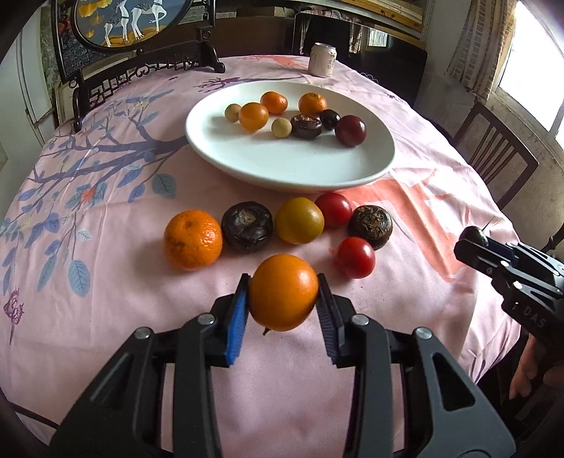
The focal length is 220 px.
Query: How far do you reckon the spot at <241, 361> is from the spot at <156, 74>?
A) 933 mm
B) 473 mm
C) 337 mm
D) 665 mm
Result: D)
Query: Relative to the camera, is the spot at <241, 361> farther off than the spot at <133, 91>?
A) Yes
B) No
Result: B)
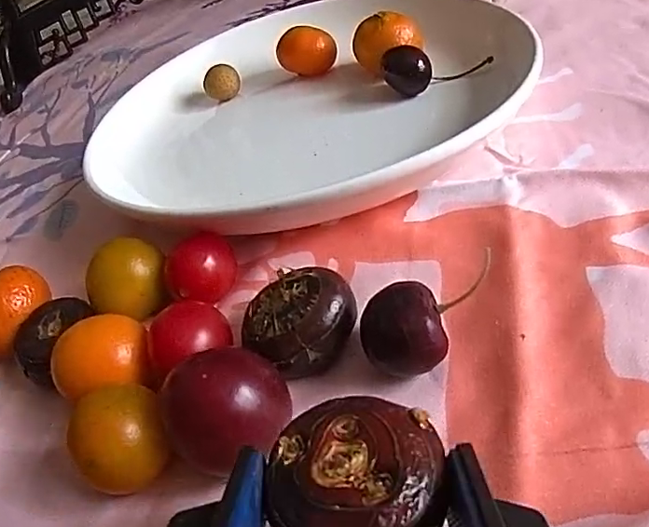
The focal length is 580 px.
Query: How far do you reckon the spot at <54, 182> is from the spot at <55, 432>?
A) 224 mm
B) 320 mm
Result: A)
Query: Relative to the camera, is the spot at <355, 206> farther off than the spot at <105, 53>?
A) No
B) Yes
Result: A)
